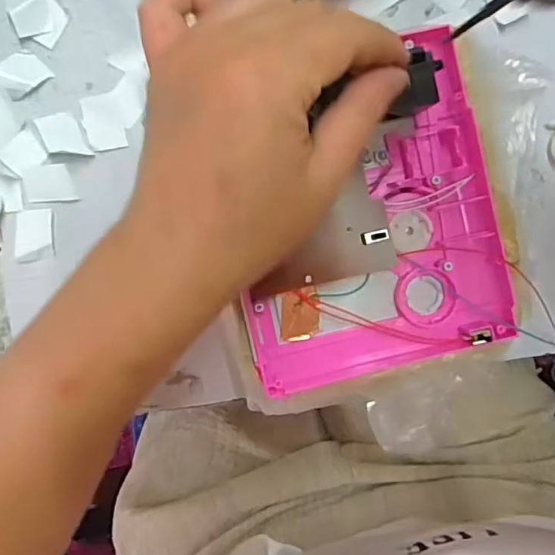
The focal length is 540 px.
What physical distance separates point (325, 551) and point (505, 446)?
0.182 meters

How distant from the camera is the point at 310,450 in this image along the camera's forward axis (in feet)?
1.377

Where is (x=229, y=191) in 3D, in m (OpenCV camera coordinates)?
(-0.015, -0.028, 0.168)

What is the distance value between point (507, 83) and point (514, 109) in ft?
0.054

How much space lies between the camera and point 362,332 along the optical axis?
0.941 feet

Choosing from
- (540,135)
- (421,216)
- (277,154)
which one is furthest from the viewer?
(540,135)

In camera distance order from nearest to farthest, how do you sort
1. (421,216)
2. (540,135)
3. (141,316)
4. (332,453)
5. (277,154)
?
(277,154) → (141,316) → (421,216) → (540,135) → (332,453)

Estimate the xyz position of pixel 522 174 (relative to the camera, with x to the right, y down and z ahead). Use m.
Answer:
(0.145, -0.063, 0.314)

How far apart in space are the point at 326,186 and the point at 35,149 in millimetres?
185

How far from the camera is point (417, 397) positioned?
0.964 ft

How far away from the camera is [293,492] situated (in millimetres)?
400

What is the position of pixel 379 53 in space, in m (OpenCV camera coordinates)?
(0.038, -0.083, 0.190)

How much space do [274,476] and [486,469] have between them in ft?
0.496

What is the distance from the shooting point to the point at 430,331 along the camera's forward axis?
284mm

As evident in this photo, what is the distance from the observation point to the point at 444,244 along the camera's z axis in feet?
0.929

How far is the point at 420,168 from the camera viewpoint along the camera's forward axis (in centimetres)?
27.8

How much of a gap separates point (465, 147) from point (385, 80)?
96mm

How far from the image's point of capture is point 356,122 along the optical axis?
19.4 cm

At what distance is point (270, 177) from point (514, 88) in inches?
8.10

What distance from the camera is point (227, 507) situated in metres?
0.402

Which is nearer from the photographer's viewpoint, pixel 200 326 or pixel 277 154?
pixel 277 154

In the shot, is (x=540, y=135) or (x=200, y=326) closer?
(x=200, y=326)

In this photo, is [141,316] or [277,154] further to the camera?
[141,316]
